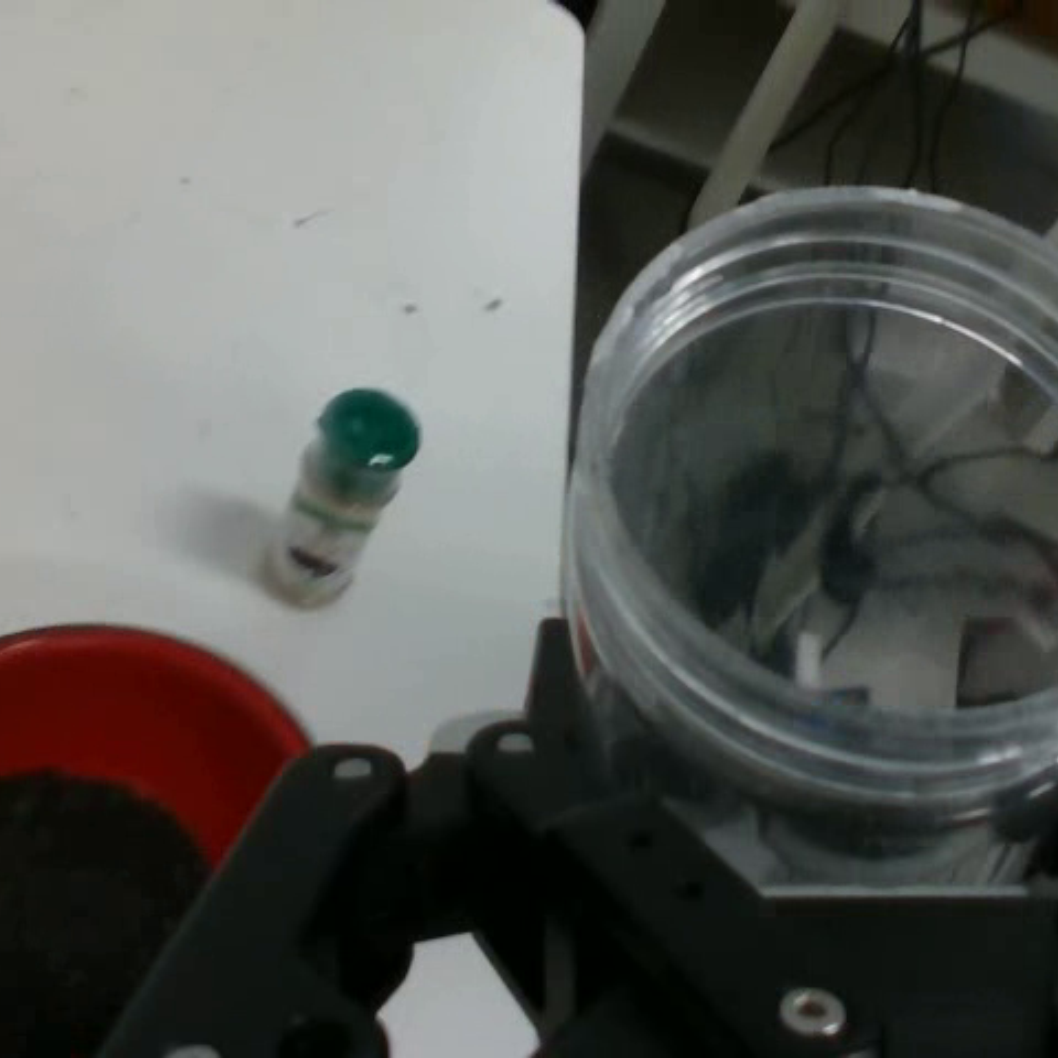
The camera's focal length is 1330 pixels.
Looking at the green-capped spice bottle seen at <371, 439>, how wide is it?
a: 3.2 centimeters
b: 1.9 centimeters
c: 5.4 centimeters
a: 3.2 centimeters
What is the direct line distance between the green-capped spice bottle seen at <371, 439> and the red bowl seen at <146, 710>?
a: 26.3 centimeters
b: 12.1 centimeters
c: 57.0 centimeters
b: 12.1 centimeters
